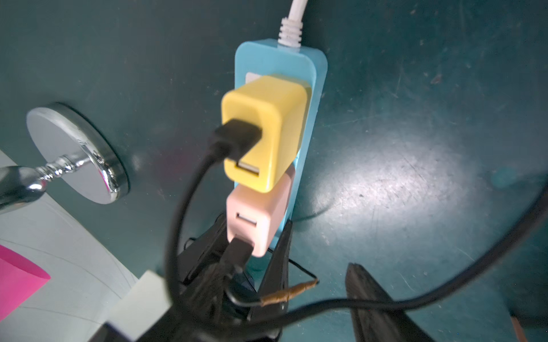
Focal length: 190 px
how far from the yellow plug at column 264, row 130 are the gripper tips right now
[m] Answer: 0.068 m
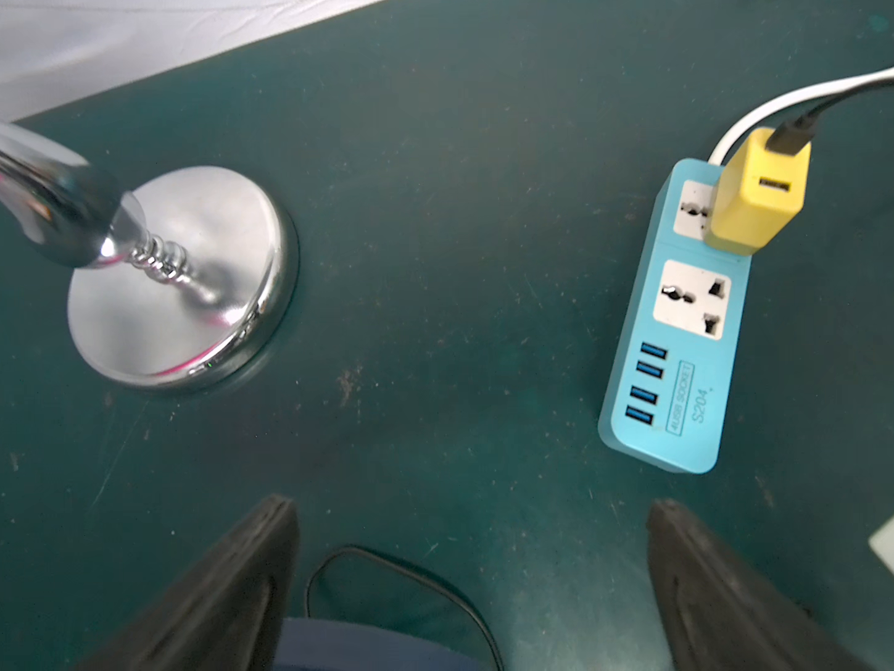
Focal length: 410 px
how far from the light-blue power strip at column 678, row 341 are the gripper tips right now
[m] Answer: 0.157 m
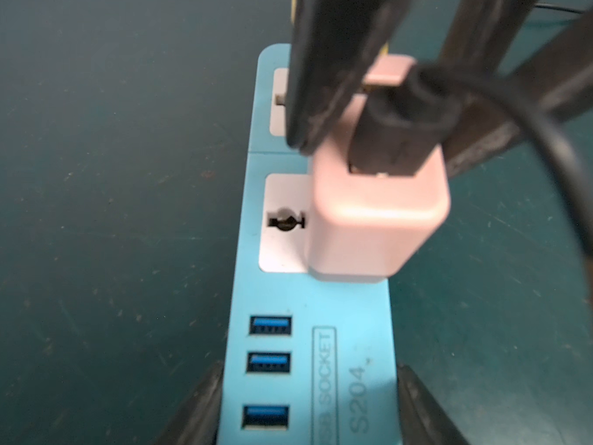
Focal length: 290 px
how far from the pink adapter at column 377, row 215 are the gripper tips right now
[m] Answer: 0.063 m
